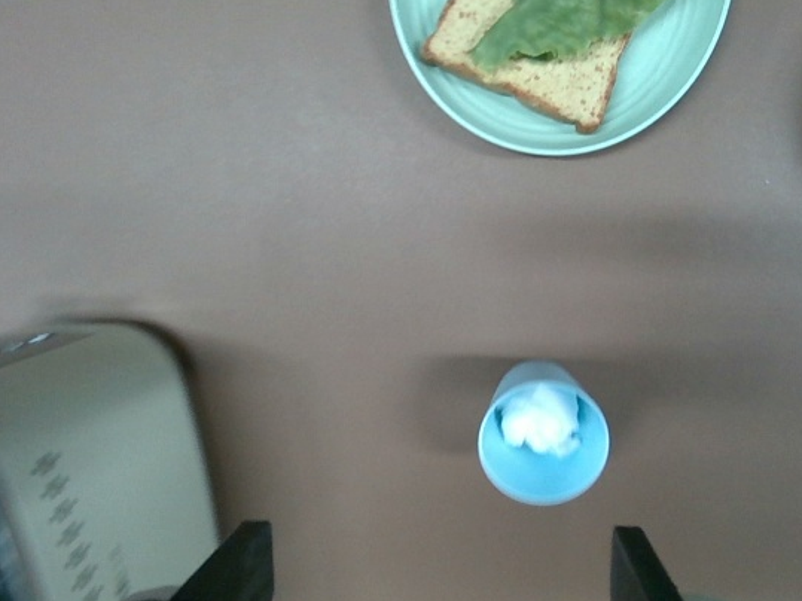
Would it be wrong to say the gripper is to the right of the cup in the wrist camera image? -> Yes
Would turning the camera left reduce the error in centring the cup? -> No
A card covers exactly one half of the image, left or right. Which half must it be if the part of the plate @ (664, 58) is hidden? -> Right
